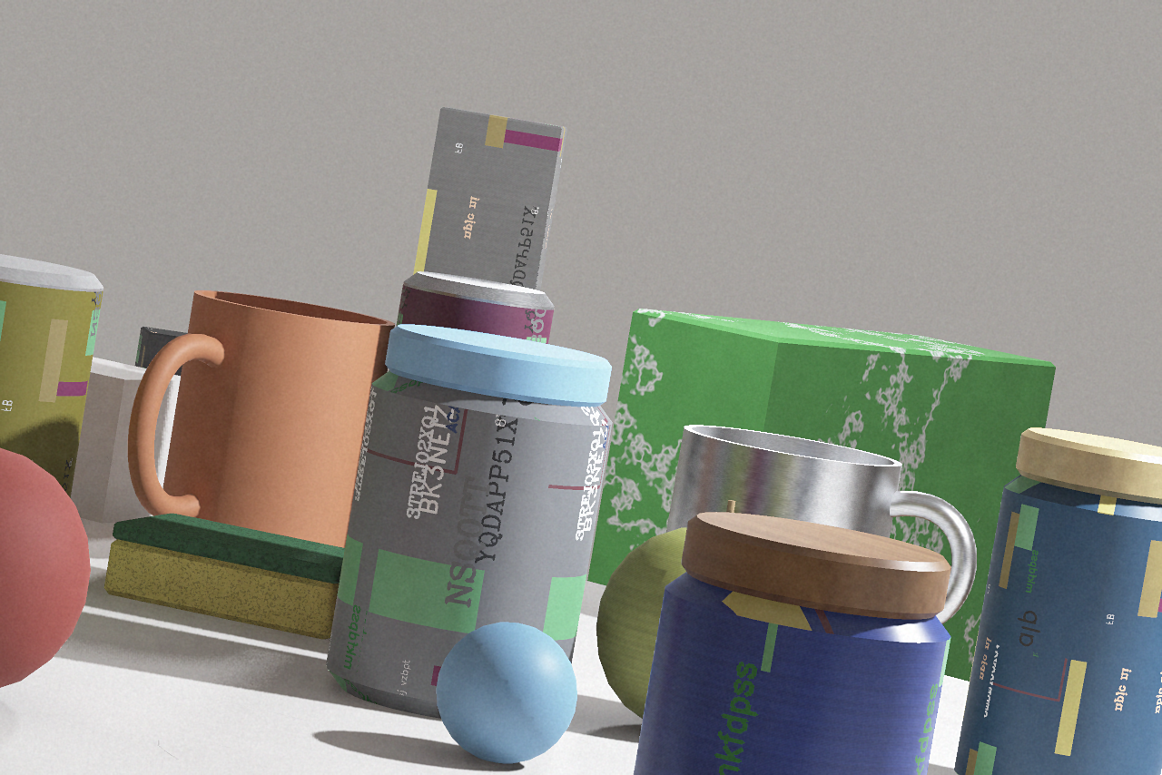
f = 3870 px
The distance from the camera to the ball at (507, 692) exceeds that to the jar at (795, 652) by 0.2 m.
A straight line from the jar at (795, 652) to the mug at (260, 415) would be 0.5 m long.
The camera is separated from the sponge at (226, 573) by 1.4 m.
